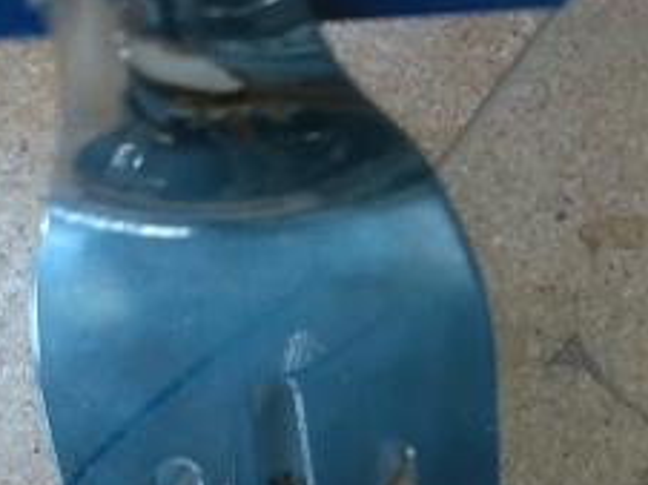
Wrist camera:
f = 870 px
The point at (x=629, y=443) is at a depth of 0.190 meters.
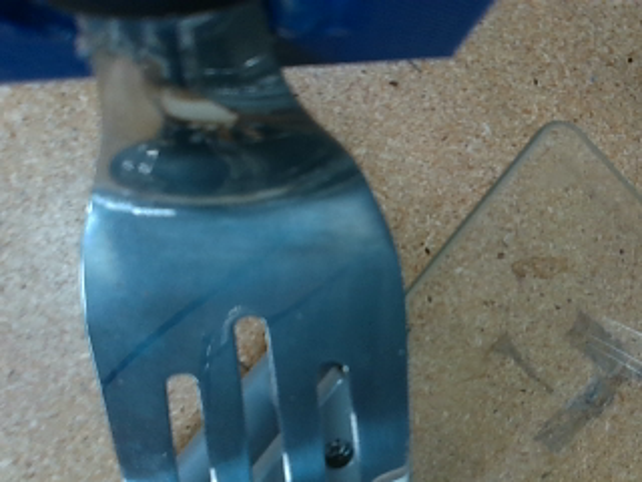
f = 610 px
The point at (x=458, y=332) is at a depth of 0.204 meters.
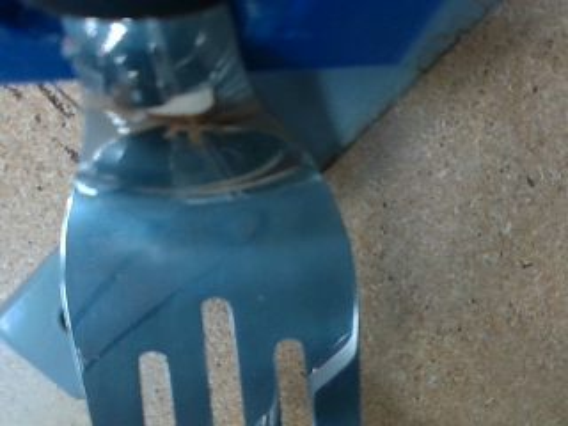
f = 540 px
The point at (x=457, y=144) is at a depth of 0.150 meters.
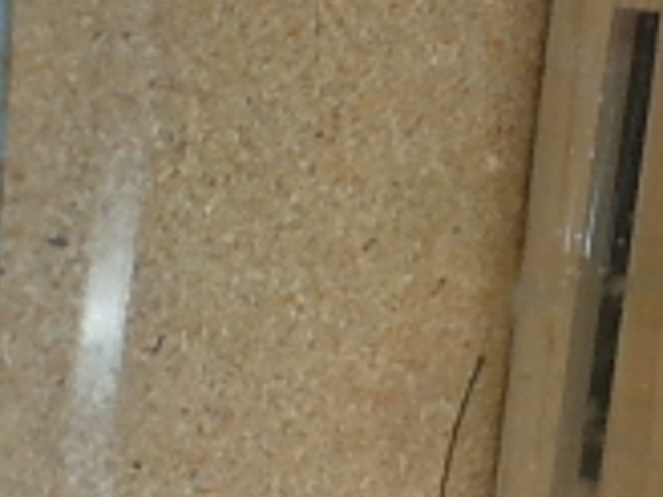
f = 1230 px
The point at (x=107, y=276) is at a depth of 0.175 meters.
